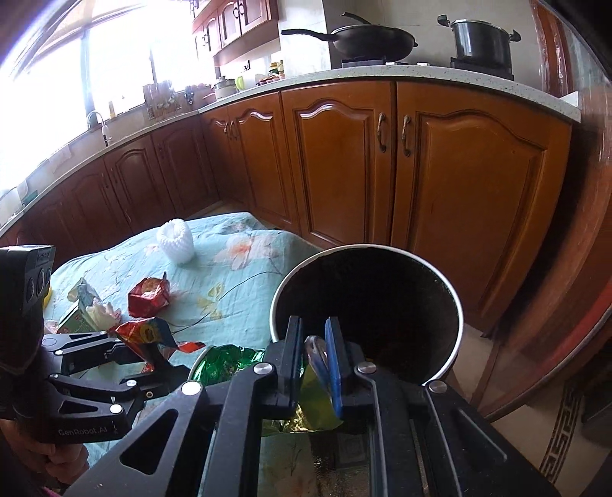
which farther point [282, 442] vs point [422, 403]: point [282, 442]
point [288, 307] distance from viewpoint (cm): 25.9
point [208, 240] to point [288, 307] straight line (cm): 23.3
camera range to point [435, 313] (cm): 25.1
